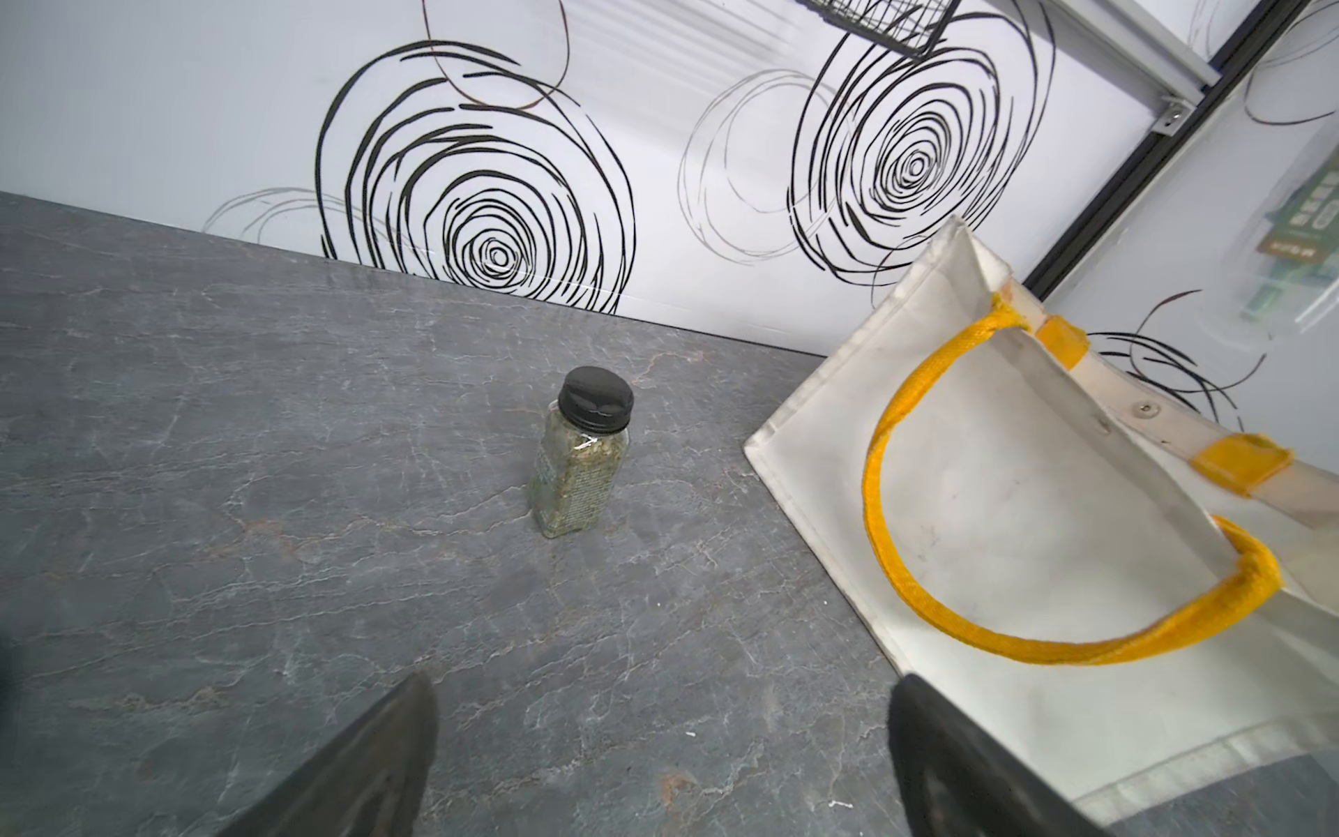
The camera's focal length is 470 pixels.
- width (the jar) (cm): 5
- the table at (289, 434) observed depth (cm): 30
- approx. length of the jar (cm): 11
